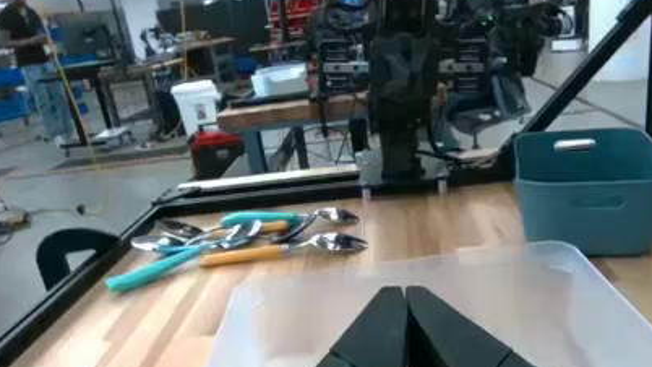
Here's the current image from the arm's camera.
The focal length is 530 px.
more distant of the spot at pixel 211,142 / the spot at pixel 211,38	spot at pixel 211,38
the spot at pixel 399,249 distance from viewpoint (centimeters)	57
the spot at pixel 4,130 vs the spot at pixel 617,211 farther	spot at pixel 4,130
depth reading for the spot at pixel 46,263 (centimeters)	66
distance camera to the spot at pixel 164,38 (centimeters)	499
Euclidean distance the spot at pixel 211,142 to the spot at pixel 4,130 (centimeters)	283
